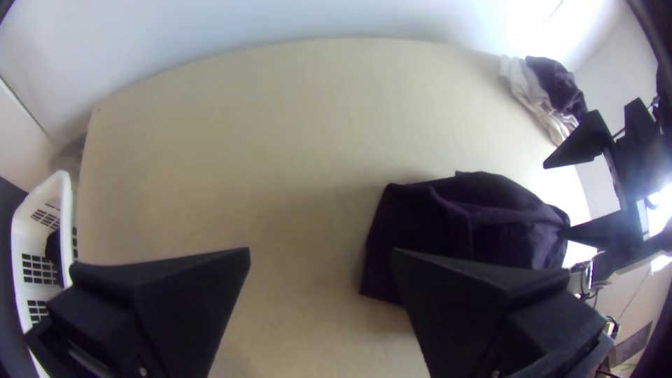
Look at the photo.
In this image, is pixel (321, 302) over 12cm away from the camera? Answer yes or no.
Yes
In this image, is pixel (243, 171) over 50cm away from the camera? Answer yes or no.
No
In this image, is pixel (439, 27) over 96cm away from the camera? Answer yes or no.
No
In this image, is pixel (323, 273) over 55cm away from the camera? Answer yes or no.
No
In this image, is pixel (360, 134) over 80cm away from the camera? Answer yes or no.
No
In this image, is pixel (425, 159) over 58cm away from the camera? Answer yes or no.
No
